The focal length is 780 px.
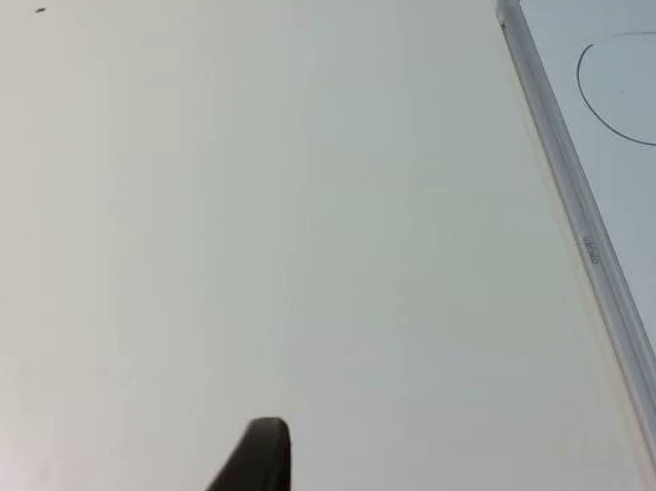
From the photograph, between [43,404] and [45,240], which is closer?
[43,404]

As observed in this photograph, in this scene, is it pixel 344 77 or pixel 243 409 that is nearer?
pixel 243 409

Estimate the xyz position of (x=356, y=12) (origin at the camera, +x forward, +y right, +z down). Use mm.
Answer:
(683, 24, -202)

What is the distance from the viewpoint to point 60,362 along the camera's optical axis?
459 millimetres

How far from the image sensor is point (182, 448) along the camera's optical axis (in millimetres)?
419

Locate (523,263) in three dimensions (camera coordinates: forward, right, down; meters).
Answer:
(0.488, 0.121, 0.011)

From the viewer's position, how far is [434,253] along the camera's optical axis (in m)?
0.498

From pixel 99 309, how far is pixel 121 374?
0.052 m

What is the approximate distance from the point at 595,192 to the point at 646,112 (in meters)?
0.093

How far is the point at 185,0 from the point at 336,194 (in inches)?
11.28

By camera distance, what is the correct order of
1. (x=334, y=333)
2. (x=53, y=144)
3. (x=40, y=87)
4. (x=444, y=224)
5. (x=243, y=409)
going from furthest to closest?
1. (x=40, y=87)
2. (x=53, y=144)
3. (x=444, y=224)
4. (x=334, y=333)
5. (x=243, y=409)

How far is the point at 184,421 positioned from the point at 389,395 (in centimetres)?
11.3

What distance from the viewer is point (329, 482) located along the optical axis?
0.402m

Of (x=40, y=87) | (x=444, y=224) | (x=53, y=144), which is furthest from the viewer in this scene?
(x=40, y=87)

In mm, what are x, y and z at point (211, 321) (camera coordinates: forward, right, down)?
(472, -70, 45)

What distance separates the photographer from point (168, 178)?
55.6cm

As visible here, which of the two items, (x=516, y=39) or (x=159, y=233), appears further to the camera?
(x=516, y=39)

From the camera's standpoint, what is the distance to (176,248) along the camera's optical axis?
0.512 metres

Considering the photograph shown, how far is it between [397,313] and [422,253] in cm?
5.0

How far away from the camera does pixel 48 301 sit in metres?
0.489

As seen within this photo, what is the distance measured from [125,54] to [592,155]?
1.252ft

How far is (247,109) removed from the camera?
1.977ft

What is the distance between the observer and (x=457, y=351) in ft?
1.471
